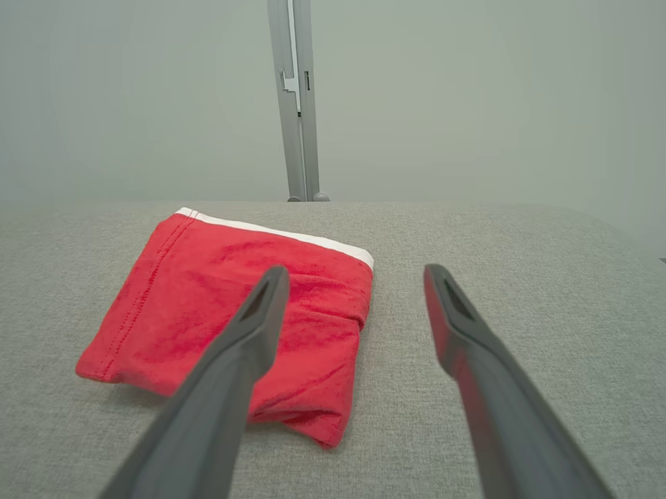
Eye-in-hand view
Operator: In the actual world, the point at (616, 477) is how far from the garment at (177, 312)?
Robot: 26.2 centimetres
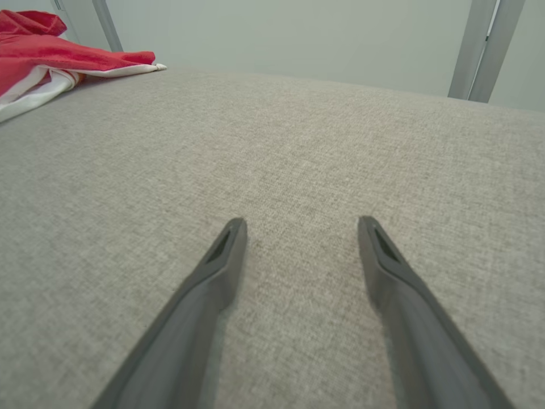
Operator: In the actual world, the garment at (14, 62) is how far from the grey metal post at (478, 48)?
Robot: 59.2 centimetres
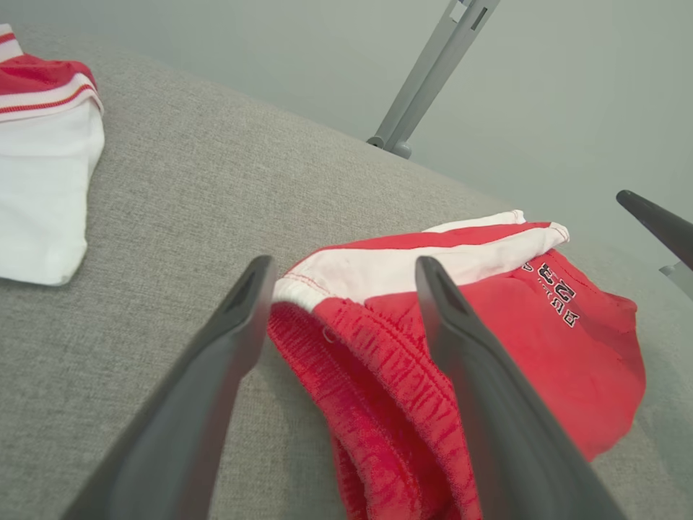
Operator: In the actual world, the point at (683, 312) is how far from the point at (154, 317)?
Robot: 61.8 centimetres
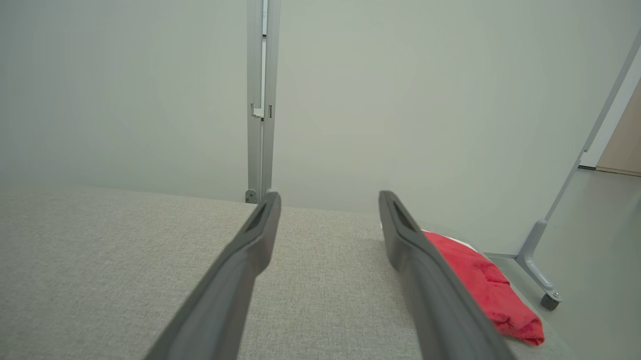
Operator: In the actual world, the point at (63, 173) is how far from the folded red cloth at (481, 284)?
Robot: 95.2 centimetres
